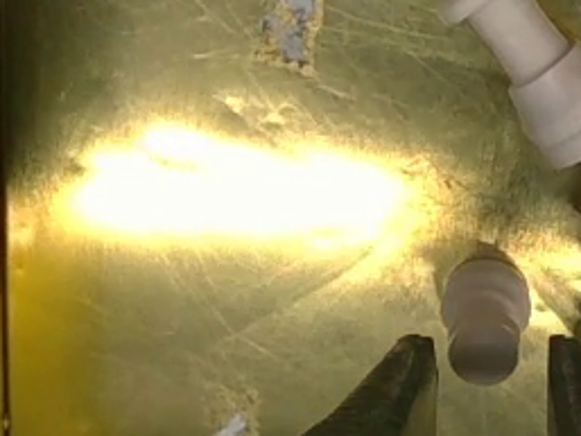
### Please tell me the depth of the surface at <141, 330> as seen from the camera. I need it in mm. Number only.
193

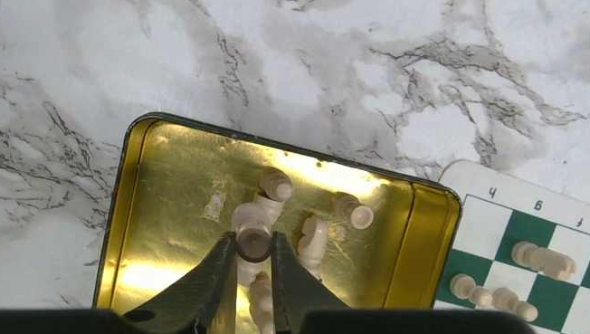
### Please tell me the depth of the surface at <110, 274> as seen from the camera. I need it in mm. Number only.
213

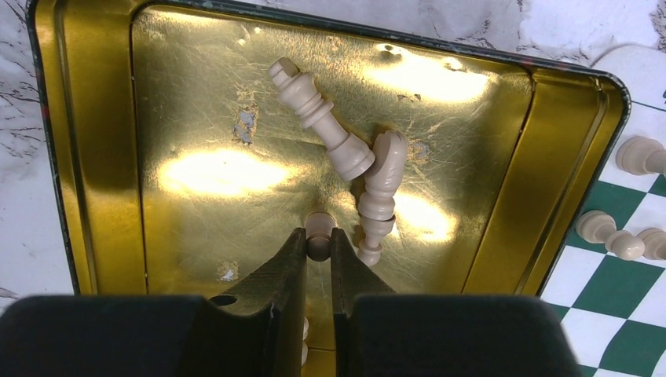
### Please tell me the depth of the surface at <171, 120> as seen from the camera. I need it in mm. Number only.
148

